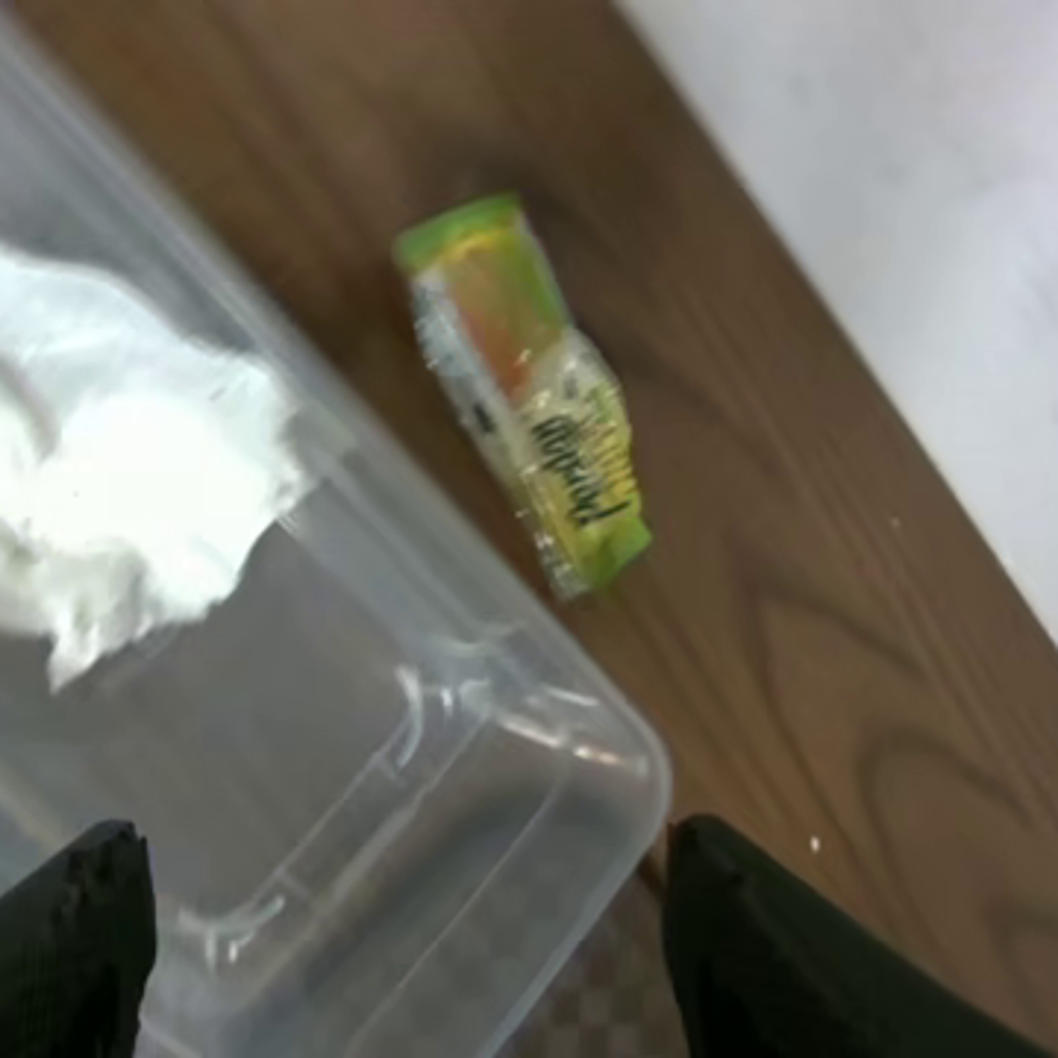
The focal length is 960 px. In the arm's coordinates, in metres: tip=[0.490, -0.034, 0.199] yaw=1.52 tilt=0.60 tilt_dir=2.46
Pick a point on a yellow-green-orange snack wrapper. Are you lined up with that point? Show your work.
Yellow-green-orange snack wrapper: at (518, 365)
Going straight down, the gripper lands at: (135, 652)
Error right in the picture ~ 0.120 m
Error up in the picture ~ 0.092 m
Picture right, in the arm's axes = (cos(yaw), sin(yaw)) = (cos(1.52), sin(1.52)) = (0.051, 0.999)
Picture up, in the arm's axes = (-sin(yaw), cos(yaw)) = (-0.999, 0.051)
Move = error right * picture right + error up * picture up = 0.120 * (0.051, 0.999) + 0.092 * (-0.999, 0.051) = (-0.086, 0.125) m
Goal = tip + move = (0.490, -0.034) + (-0.086, 0.125) = (0.404, 0.091) m
Length of the move = sqrt((-0.086)**2 + 0.125**2) = 0.152 m
Lined up (within 0.02 m)? 0.152 >= 0.02, so no
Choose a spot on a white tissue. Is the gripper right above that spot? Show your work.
White tissue: at (16, 471)
Going straight down, the gripper lands at: (135, 652)
Error right in the picture ~ -0.034 m
Error up in the picture ~ 0.049 m
Picture right, in the arm's axes = (cos(yaw), sin(yaw)) = (cos(1.52), sin(1.52)) = (0.051, 0.999)
Picture up, in the arm's axes = (-sin(yaw), cos(yaw)) = (-0.999, 0.051)
Move = error right * picture right + error up * picture up = -0.034 * (0.051, 0.999) + 0.049 * (-0.999, 0.051) = (-0.051, -0.031) m
Goal = tip + move = (0.490, -0.034) + (-0.051, -0.031) = (0.439, -0.065) m
Length of the move = sqrt((-0.051)**2 + (-0.031)**2) = 0.060 m
Lined up (within 0.02 m)? 0.060 >= 0.02, so no
